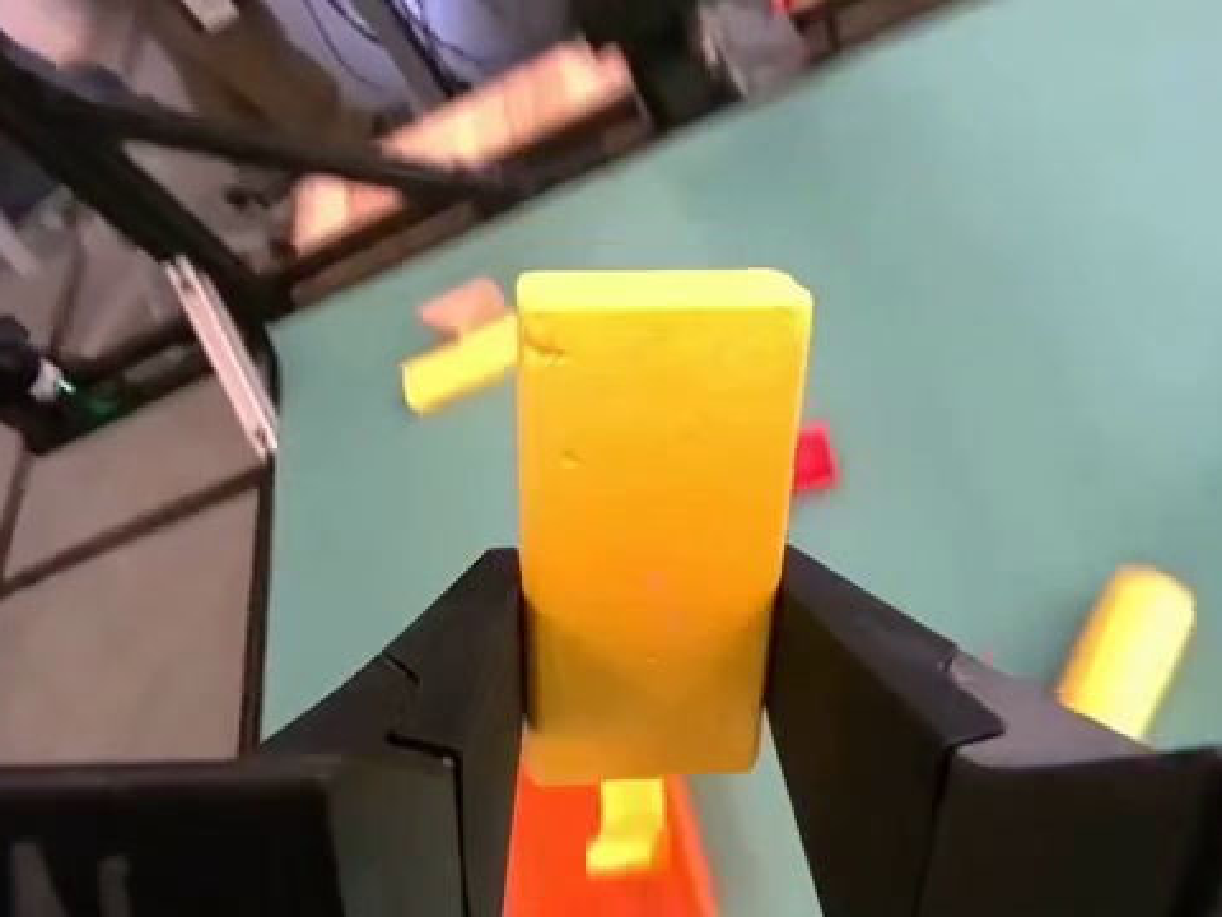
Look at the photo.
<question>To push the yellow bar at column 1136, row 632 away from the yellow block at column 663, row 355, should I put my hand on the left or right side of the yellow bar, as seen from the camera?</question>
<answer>left</answer>
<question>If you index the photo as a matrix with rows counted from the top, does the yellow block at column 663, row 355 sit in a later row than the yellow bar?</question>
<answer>no</answer>
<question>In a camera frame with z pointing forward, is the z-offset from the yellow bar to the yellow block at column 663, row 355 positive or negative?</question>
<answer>negative</answer>
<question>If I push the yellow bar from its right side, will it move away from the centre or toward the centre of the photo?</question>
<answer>toward the centre</answer>
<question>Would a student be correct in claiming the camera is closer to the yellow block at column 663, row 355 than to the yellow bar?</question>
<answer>yes</answer>
